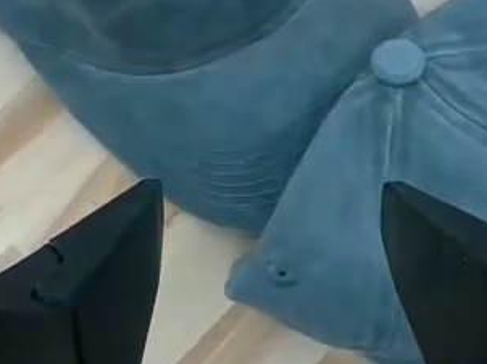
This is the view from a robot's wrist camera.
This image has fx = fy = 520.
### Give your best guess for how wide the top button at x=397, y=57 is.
It measures about 1.7 cm.

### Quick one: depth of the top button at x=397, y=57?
16.7 cm from the camera.

